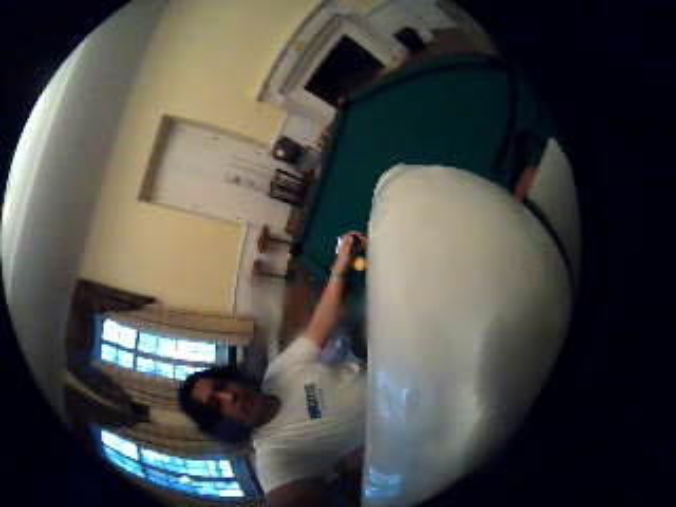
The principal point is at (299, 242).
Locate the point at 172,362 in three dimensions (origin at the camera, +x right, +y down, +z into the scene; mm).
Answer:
(-2134, 2013, 1846)

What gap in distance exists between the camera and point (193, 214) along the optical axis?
7.704 feet

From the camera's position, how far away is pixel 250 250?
8.877 feet

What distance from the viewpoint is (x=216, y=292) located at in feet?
7.73

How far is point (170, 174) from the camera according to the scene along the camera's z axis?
2.19 metres

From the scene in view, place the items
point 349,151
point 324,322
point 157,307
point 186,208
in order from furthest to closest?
1. point 186,208
2. point 157,307
3. point 349,151
4. point 324,322

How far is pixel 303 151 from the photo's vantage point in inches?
97.13

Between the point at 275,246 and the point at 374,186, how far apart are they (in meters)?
2.38

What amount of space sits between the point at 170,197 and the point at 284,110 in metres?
2.40

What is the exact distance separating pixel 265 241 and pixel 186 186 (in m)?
1.68

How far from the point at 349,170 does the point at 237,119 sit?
2.31 meters

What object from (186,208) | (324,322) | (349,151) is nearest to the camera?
(324,322)

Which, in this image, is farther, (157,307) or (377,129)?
(157,307)

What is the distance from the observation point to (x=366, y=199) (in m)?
0.69

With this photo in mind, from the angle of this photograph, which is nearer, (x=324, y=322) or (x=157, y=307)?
(x=324, y=322)

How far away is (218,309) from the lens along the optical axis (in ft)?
7.62

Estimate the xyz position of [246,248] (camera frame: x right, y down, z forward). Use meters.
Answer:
(-0.901, 0.095, 2.678)

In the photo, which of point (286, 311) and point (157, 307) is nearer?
point (157, 307)

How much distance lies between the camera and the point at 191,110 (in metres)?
1.73

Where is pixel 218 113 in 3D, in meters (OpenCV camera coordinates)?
(-1.244, -1.997, 1.907)

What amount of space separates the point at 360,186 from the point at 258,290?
7.910 ft

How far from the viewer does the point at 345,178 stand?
0.86m

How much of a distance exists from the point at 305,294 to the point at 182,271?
1911mm
